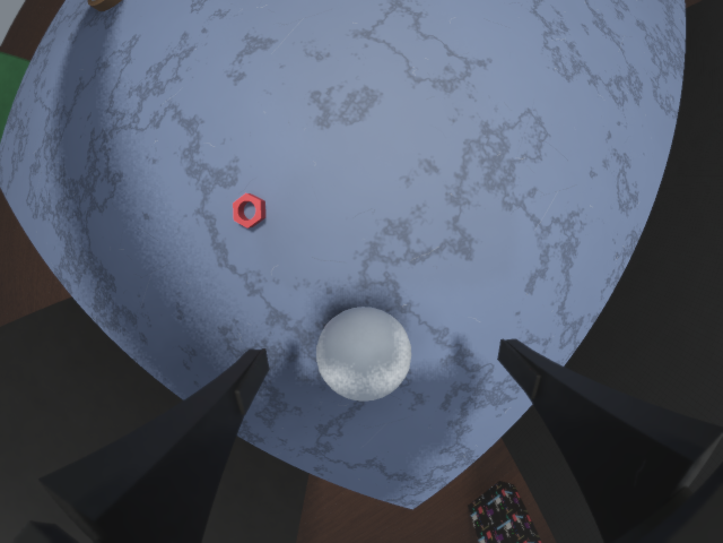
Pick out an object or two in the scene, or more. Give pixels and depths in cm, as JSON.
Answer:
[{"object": "ball", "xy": [364, 353], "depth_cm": 14.2}, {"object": "nut", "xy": [241, 206], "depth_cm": 17.4}]

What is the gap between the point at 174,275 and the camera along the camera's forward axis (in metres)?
0.190

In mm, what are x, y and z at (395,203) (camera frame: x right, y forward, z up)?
(22, 179, 43)

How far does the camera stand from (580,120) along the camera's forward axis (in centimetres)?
16.2

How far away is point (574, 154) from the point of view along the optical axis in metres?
0.168

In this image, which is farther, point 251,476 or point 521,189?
point 251,476

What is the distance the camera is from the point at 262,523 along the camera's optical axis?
39.7 cm

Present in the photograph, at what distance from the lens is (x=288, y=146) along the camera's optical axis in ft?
0.563

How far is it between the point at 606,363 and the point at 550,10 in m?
0.596

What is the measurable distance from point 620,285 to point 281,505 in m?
0.888

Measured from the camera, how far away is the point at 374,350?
0.143 meters

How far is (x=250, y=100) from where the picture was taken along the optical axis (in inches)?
6.47

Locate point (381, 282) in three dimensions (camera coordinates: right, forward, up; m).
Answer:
(0.013, 0.189, -0.007)

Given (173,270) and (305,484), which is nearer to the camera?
(173,270)

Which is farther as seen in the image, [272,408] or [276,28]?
[272,408]

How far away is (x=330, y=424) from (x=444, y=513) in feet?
5.737

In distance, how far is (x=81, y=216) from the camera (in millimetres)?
179

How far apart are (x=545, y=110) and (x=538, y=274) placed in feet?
0.407
